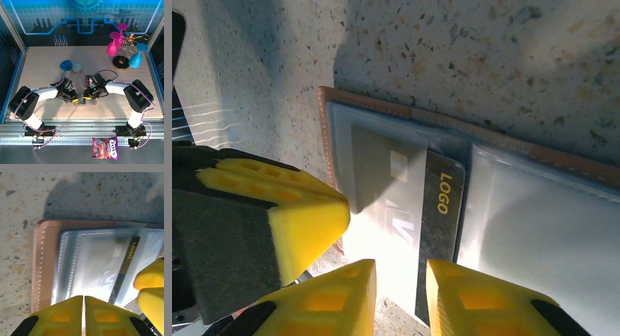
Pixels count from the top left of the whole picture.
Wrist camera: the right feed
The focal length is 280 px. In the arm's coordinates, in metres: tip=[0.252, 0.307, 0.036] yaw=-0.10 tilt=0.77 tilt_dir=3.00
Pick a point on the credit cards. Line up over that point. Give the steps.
Credit cards: at (442, 210)
Going straight down, the gripper lands at: (432, 248)
Error right in the picture ≈ 0.003 m
Error up in the picture ≈ 0.018 m
Picture right, in the arm's axes = (cos(yaw), sin(yaw)) = (cos(-0.10), sin(-0.10)) = (0.995, -0.100)
Picture up, in the arm's axes = (-sin(yaw), cos(yaw)) = (0.100, 0.995)
Move = error right * picture right + error up * picture up = 0.003 * (0.995, -0.100) + 0.018 * (0.100, 0.995) = (0.005, 0.018) m
Target = tip + move = (0.252, 0.307) + (0.005, 0.018) = (0.257, 0.325) m
Length of the move = sqrt(0.005^2 + 0.018^2) = 0.019 m
Lined up before the move (within 0.02 m)? 0.019 < 0.02, so yes
